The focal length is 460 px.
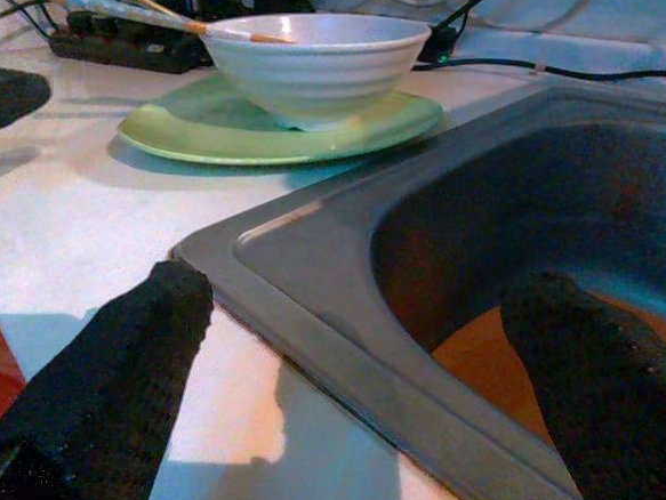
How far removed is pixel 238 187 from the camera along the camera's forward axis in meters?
0.26

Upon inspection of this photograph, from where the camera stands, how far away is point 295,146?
1.007ft

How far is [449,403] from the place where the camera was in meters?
0.14

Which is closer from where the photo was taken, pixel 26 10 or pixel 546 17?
pixel 546 17

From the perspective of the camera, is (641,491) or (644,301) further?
(644,301)

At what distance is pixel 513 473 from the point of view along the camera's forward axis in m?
0.12

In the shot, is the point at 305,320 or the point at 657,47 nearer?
the point at 305,320

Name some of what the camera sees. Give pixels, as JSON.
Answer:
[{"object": "orange plate", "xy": [478, 357]}]

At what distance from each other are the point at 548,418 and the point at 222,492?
0.273 feet

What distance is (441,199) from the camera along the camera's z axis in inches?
11.60

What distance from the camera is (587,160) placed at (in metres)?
0.38

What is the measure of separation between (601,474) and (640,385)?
0.059 ft

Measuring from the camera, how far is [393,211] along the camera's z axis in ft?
0.83

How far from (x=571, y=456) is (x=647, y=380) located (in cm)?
2.4

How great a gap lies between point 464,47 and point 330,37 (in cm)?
23.7

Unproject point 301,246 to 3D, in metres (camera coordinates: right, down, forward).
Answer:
(-0.015, -0.002, 0.210)

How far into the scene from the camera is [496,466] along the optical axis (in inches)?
4.71

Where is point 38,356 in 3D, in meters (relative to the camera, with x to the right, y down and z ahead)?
(-0.105, 0.038, 0.162)
